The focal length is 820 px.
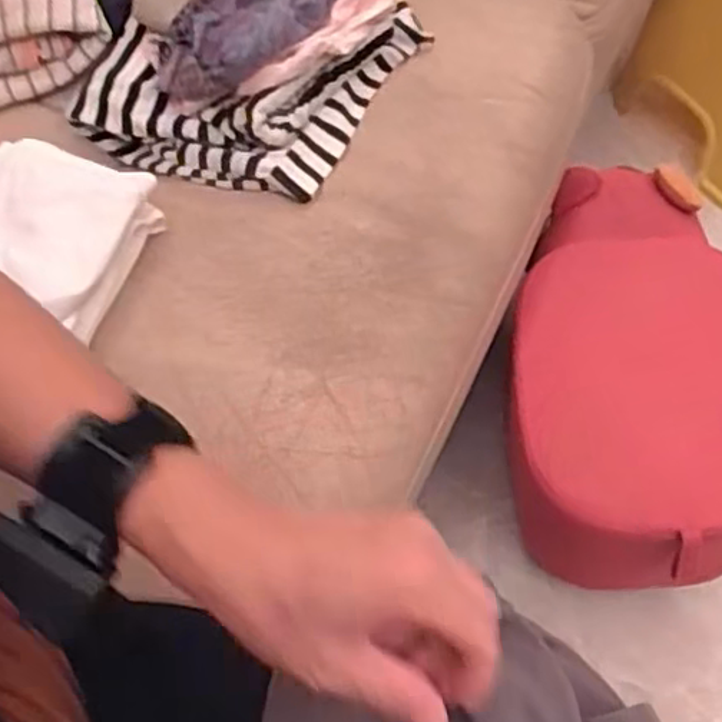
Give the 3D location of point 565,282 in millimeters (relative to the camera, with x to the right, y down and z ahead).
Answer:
(190, -69, 750)

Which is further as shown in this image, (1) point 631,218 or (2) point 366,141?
(1) point 631,218

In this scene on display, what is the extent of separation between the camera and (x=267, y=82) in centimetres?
58.7

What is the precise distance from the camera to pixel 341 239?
0.57 meters

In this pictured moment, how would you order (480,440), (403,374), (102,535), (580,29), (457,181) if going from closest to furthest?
1. (102,535)
2. (403,374)
3. (457,181)
4. (580,29)
5. (480,440)

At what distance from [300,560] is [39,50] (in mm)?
495

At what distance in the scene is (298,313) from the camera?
1.809ft

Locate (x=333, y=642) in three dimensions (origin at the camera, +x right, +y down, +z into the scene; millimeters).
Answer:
(-10, 106, 299)

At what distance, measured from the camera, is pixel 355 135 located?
62.1 cm

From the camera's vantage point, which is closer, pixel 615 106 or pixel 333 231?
pixel 333 231

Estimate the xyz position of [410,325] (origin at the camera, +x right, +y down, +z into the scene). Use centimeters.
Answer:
(3.5, -2.2, 55.6)

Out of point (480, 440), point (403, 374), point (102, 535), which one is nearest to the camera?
point (102, 535)

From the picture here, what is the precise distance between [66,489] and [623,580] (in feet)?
1.85

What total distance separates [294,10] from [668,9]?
664 mm

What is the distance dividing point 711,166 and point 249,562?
995 mm

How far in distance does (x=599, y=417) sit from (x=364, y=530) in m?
0.41

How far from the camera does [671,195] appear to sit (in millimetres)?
782

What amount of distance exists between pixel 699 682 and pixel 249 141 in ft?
2.13

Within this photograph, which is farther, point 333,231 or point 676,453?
point 676,453

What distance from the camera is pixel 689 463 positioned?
0.63 meters

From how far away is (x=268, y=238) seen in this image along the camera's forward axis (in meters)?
0.57

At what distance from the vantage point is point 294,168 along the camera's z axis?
0.59 m

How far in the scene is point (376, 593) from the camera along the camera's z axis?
295 mm
